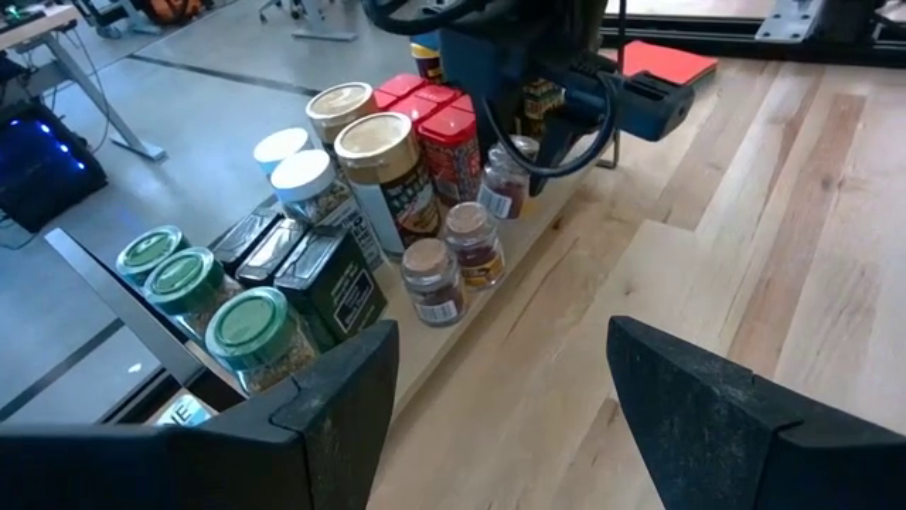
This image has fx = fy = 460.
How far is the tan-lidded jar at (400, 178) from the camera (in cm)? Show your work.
Physical size ~ 5.2 cm
Opposite edges: (359, 197), (423, 168)
Size in pixels = sqrt((423 - 359)**2 + (197 - 168)**2) = 70 px
Distance from the camera = focal length * physical size / size in pixels = 460 * 5.2 / 70 = 34.2 cm
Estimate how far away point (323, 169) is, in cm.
31.8
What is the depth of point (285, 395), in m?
0.07
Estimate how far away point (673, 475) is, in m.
0.08
